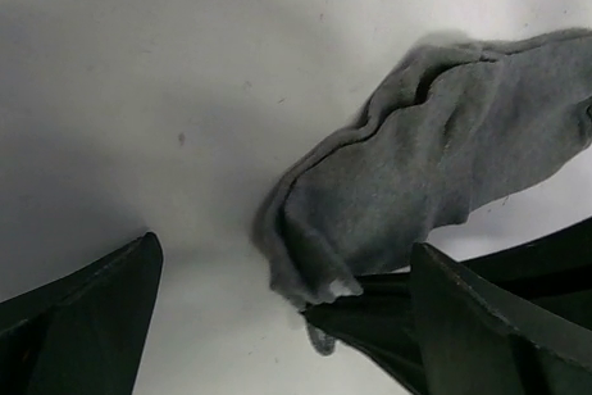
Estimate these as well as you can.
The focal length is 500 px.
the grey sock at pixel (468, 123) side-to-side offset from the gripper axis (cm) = 7.3 to the right
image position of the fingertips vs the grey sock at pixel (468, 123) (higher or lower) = lower
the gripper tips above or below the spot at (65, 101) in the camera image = below
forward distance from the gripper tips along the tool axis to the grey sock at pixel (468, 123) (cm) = 7.3
